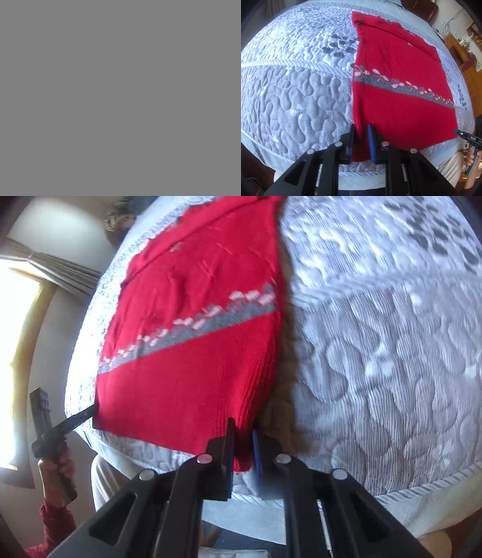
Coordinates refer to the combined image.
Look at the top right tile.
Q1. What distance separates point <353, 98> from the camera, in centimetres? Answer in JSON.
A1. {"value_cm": 13.1}

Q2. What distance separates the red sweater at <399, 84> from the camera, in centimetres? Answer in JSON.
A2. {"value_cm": 16.9}

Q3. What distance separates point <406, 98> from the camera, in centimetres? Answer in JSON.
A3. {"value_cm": 16.2}

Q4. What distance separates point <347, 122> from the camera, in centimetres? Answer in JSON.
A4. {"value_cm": 11.9}

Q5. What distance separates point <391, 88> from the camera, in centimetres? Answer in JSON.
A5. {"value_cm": 16.0}

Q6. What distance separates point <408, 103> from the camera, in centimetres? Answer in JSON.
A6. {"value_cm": 15.7}

